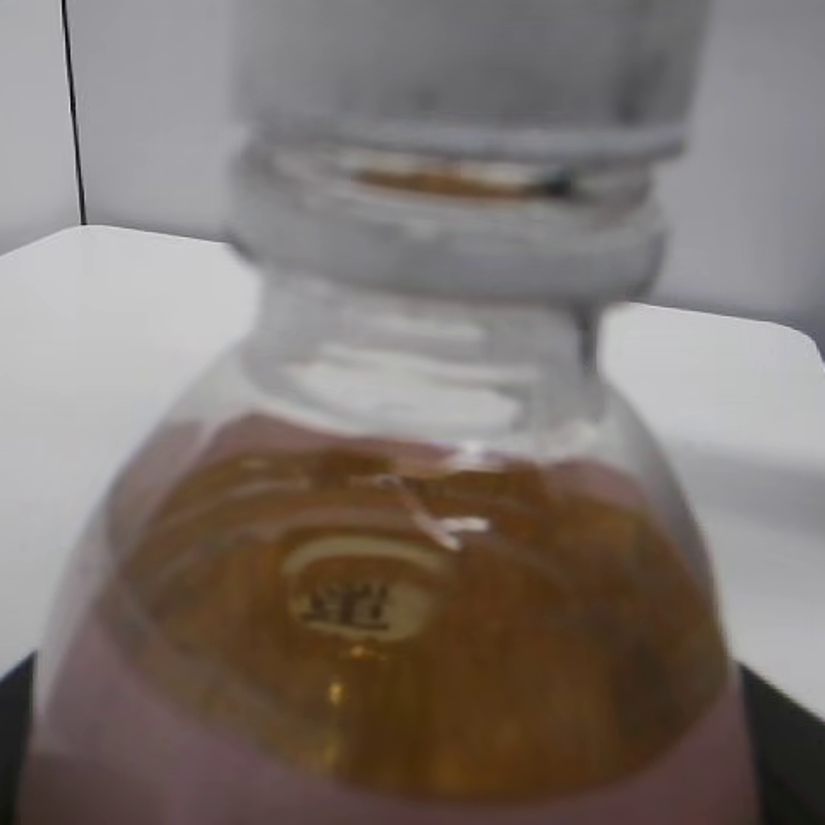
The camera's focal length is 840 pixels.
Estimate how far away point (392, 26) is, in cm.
56.4
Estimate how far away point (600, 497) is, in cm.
38.0
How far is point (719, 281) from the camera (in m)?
0.605
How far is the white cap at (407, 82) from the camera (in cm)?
58.8
